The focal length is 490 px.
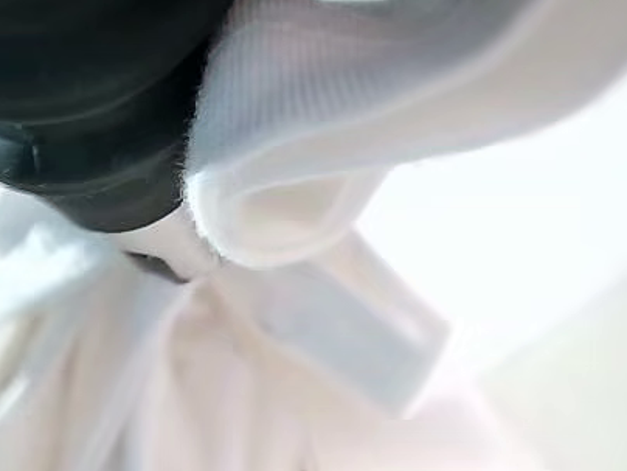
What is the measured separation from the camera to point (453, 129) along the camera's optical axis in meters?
0.069

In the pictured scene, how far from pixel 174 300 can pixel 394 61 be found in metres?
0.063

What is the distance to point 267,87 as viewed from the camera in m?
0.062

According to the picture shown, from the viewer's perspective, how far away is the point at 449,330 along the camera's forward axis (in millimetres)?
128

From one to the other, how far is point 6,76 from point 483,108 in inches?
2.33

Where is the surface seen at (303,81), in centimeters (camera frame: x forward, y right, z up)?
(6.2, -0.1, 2.0)

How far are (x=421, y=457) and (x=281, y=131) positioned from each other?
173mm

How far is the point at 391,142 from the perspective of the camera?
0.222 ft

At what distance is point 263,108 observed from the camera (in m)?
0.061

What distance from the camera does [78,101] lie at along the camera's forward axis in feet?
0.187

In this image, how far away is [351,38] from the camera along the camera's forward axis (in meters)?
0.063

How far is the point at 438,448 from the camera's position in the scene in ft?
0.658

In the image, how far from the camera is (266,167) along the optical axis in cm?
6.4

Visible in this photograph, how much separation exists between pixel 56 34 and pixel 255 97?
2.4 centimetres

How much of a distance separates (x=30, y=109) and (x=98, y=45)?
0.012m

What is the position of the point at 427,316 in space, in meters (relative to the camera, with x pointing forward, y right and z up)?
(0.127, 0.028, -0.020)

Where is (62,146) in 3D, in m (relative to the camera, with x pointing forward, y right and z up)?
(0.062, -0.034, 0.012)
